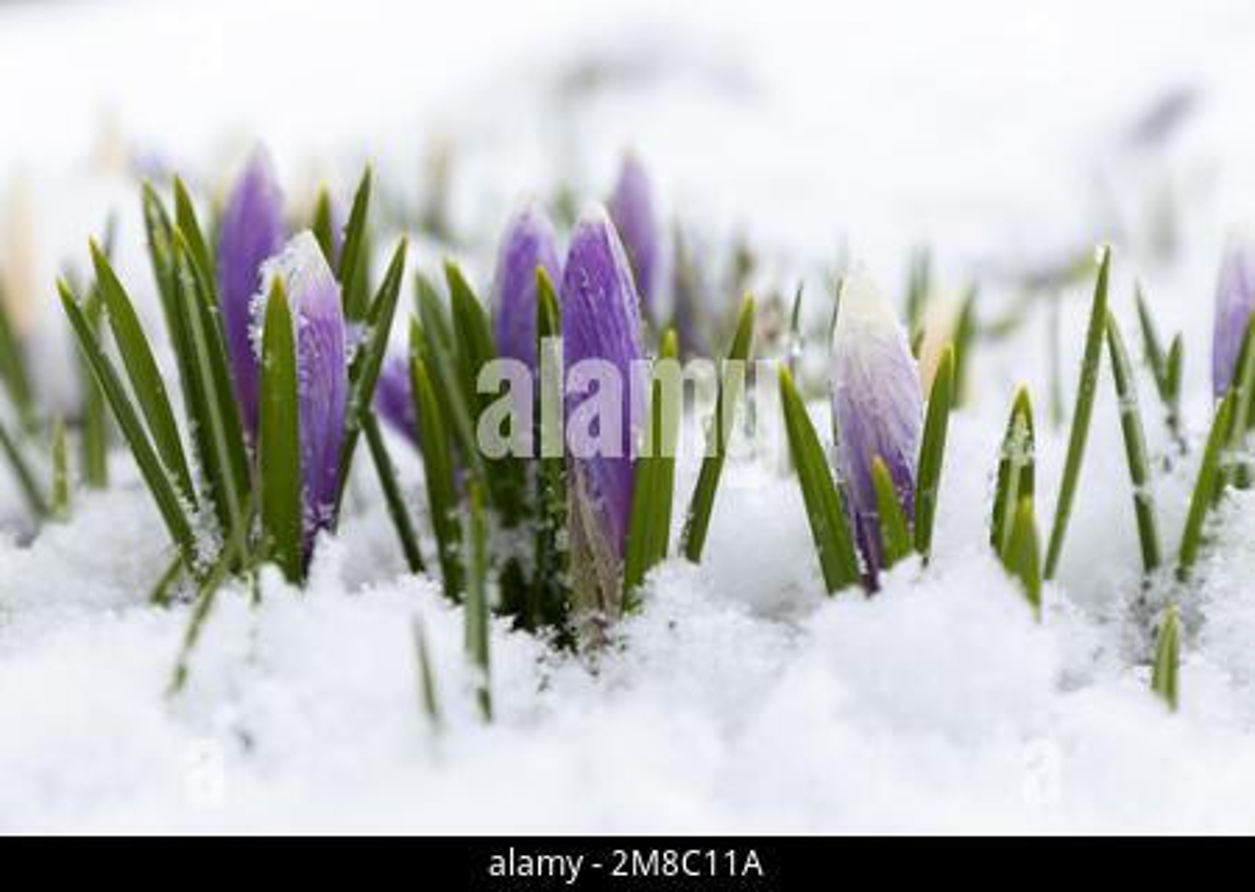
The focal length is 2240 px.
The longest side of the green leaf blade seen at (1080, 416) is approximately 5.1 cm.
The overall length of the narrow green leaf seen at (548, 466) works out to 5.7 cm.
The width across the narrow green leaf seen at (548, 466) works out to 0.4 cm.
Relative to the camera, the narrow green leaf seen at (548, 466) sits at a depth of 34.7 cm.
